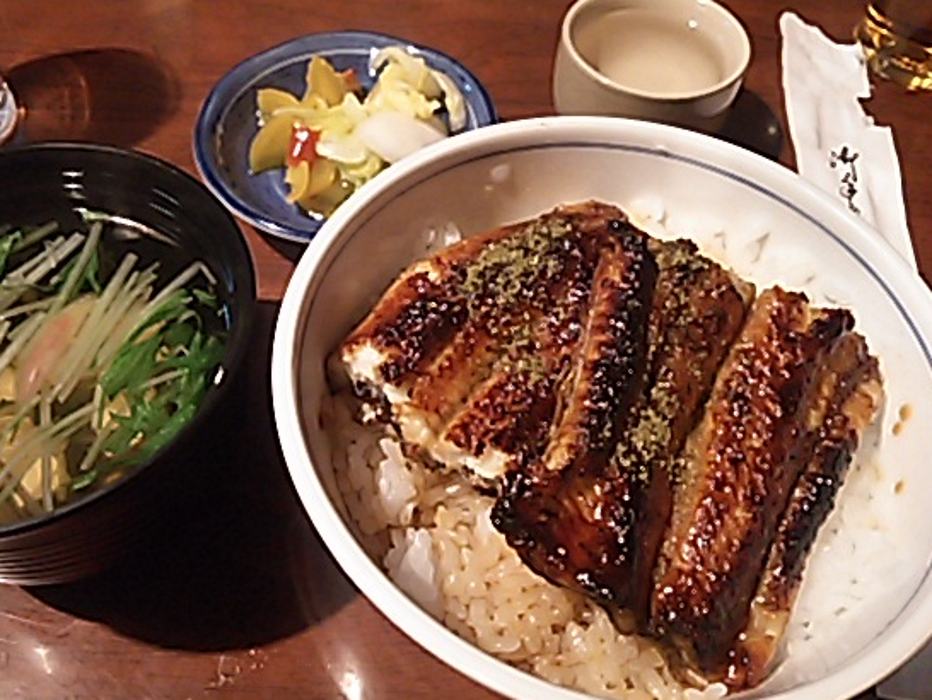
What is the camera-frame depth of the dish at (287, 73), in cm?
35.6
